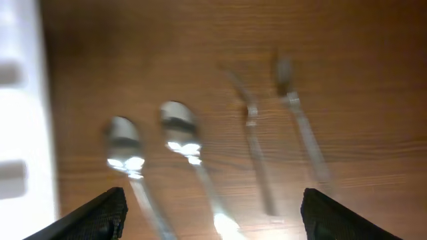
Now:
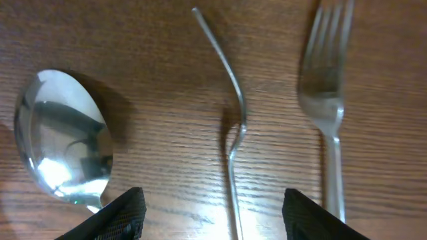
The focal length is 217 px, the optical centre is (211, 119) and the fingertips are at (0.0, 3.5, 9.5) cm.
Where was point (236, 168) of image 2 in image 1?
[254, 137]
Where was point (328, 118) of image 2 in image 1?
[293, 104]
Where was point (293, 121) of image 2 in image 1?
[276, 109]
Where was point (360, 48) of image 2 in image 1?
[300, 72]
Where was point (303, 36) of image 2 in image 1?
[270, 71]
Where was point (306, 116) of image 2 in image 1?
[281, 106]
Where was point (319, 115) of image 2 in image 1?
[286, 103]
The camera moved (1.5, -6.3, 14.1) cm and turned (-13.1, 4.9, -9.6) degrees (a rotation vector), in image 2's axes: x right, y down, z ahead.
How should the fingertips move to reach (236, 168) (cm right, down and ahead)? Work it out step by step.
Match in image 1: (254, 137)
Lens distortion: small
Corrected for the turn = (254, 137) rotated by (13.1, -4.9, 9.6) degrees = (236, 93)
Shift in y = 93 − 168 = -75 px
Pixels from centre = 93 − 119 = -26 px
Depth = (focal length × move down − pixels from centre × move ahead) / shift = (217 × (-6.3) − (-26) × 14.1) / (-75) = (-1367.1 − (-366.6)) / (-75) = -1000.5 / (-75) = 13.3 cm
Right of the camera = (x − centre x) × depth / focal length = (236 − 211) × 13.3 / 217 = 1.5 cm
Down from the camera = (y − centre y) × depth / focal length = (168 − 119) × 13.3 / 217 = 3.0 cm
Offset = (right, down, depth) − fingertips = (1.5, 3.0, 13.3) − (0.0, 3.5, 9.5) = (1.5, -0.5, 3.8) cm
If I closed now, would that point be between the fingertips? no
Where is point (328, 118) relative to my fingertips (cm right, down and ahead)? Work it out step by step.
Match in image 1: (293, 104)
Lens distortion: small
Corrected for the turn = (293, 104) rotated by (13.1, -4.9, 9.6) degrees = (280, 67)
Shift in y = 67 − 118 = -51 px
Pixels from centre = 67 − 119 = -52 px
Depth = (focal length × move down − pixels from centre × move ahead) / shift = (217 × (-6.3) − (-52) × 14.1) / (-51) = (-1367.1 − (-733.2)) / (-51) = -633.9 / (-51) = 12.4 cm
Right of the camera = (x − centre x) × depth / focal length = (328 − 211) × 12.4 / 217 = 6.7 cm
Down from the camera = (y − centre y) × depth / focal length = (118 − 119) × 12.4 / 217 = -0.1 cm
Offset = (right, down, depth) − fingertips = (6.7, -0.1, 12.4) − (0.0, 3.5, 9.5) = (6.7, -3.6, 2.9) cm
If I closed now, would that point be between the fingertips? no
